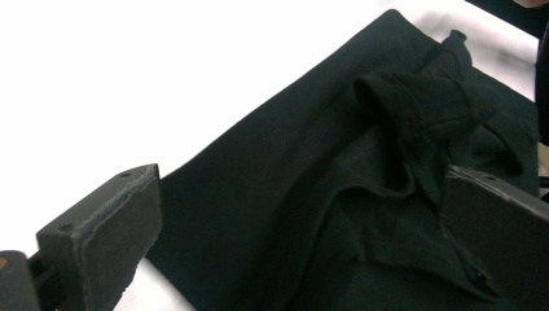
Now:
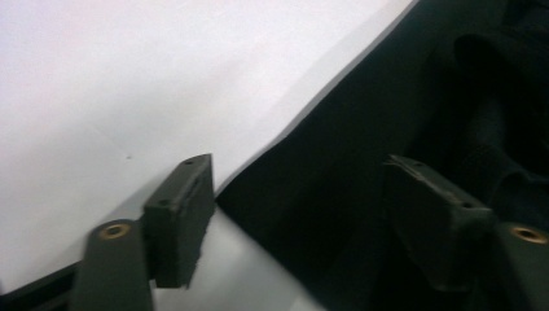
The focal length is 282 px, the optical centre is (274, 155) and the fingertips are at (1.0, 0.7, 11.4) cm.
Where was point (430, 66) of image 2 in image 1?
[337, 104]
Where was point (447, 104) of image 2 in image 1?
[348, 135]
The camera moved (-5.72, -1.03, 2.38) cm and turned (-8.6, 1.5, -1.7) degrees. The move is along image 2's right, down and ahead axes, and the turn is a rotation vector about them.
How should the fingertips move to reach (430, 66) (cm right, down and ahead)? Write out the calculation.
Match in image 1: (337, 104)
Lens distortion: small
Without the rotation = (337, 104) rotated by (8.6, -1.5, 1.7) degrees = (334, 61)
Disparity in x = 334 − 430 = -96 px
Pixels from centre = 334 − 274 = 60 px
Depth = (focal length × move right − pixels from centre × move ahead) / disparity = (282 × (-5.72) − 60 × 2.38) / (-96) = (-1613.04 − 142.8) / (-96) = -1755.84 / (-96) = 18.3 cm
Right of the camera = (x − centre x) × depth / focal length = (430 − 274) × 18.3 / 282 = 10.1 cm
Down from the camera = (y − centre y) × depth / focal length = (66 − 155) × 18.3 / 282 = -5.8 cm
From the fingertips = (right, down, depth) − fingertips = (10.1, -5.8, 18.3) − (1.0, 0.7, 11.4) = (9.1, -6.5, 6.9) cm
Between the fingers? no
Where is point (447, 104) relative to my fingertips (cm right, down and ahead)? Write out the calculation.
Match in image 1: (348, 135)
Lens distortion: small
Without the rotation = (348, 135) rotated by (8.6, -1.5, 1.7) degrees = (343, 94)
Disparity in x = 343 − 447 = -104 px
Pixels from centre = 343 − 274 = 69 px
Depth = (focal length × move right − pixels from centre × move ahead) / disparity = (282 × (-5.72) − 69 × 2.38) / (-104) = (-1613.04 − 164.22) / (-104) = -1777.26 / (-104) = 17.1 cm
Right of the camera = (x − centre x) × depth / focal length = (447 − 274) × 17.1 / 282 = 10.5 cm
Down from the camera = (y − centre y) × depth / focal length = (104 − 155) × 17.1 / 282 = -3.1 cm
From the fingertips = (right, down, depth) − fingertips = (10.5, -3.1, 17.1) − (1.0, 0.7, 11.4) = (9.5, -3.8, 5.7) cm
Between the fingers? no
